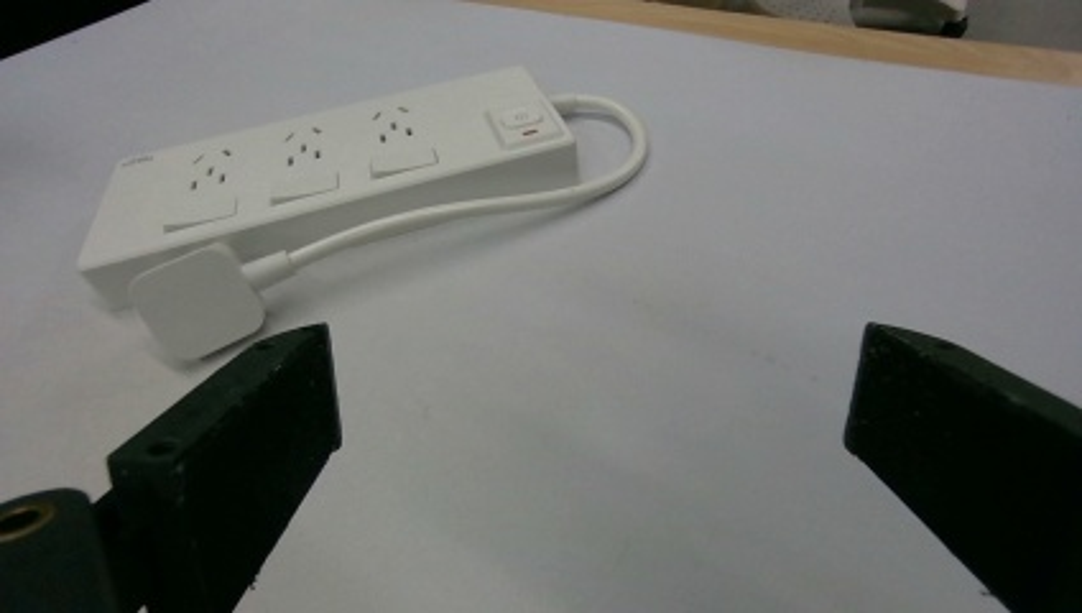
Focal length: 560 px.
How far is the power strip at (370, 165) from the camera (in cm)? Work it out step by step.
Actual size: about 20.9 cm
Edge pixels: (86, 243), (556, 115)
Size in pixels = sqrt((556 - 86)^2 + (243 - 115)^2) = 487 px
Depth = focal length * actual size / size in pixels = 560 * 20.9 / 487 = 24.0 cm
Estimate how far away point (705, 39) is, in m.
0.359
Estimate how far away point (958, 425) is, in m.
0.074
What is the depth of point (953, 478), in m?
0.075
